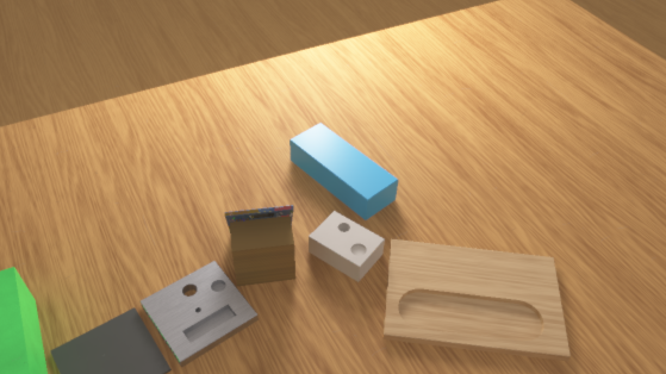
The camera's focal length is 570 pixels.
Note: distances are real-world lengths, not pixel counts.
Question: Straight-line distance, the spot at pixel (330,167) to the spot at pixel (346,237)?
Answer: Around 9cm

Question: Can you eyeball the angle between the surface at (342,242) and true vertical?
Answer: Around 90 deg

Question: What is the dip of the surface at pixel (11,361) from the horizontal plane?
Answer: Around 0 deg

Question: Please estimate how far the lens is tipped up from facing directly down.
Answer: Around 45 deg

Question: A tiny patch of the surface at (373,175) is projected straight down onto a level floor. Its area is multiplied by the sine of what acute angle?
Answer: Around 90 deg

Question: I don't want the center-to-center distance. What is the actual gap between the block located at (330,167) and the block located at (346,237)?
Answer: Around 3cm

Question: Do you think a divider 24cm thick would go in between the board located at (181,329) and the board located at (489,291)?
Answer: No

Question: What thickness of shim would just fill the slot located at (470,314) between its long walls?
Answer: Around 4cm

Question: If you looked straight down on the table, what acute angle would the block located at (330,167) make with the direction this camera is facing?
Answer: Around 44 deg

